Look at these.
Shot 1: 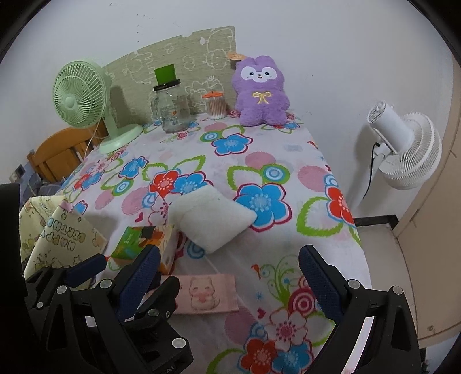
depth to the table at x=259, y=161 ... 29.6 cm.
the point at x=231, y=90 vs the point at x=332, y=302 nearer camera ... The point at x=332, y=302.
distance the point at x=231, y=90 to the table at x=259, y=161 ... 32.4 cm.
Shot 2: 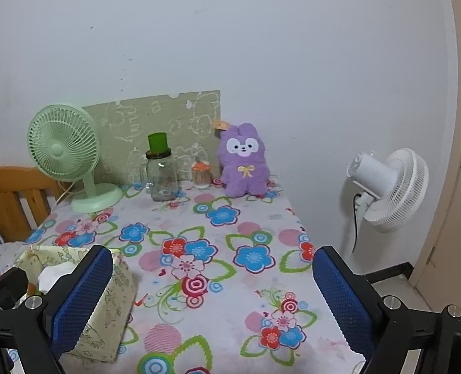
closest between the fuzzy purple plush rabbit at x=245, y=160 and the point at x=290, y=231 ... The point at x=290, y=231.
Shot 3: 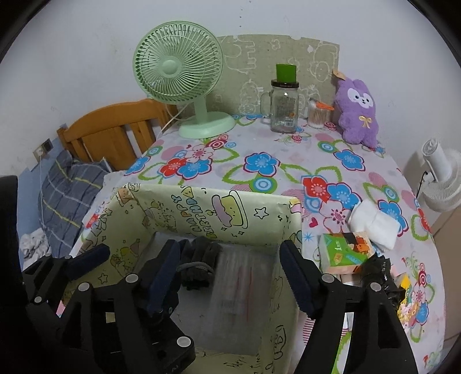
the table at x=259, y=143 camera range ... 40.6 cm.
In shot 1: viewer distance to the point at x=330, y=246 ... 17.1 cm.
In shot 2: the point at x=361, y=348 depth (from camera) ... 6.6 cm.
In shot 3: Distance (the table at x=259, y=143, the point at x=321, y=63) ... 35.0 cm.
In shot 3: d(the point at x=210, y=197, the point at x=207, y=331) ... 14.3 cm.
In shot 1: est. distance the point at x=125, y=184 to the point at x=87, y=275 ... 22.1 cm.
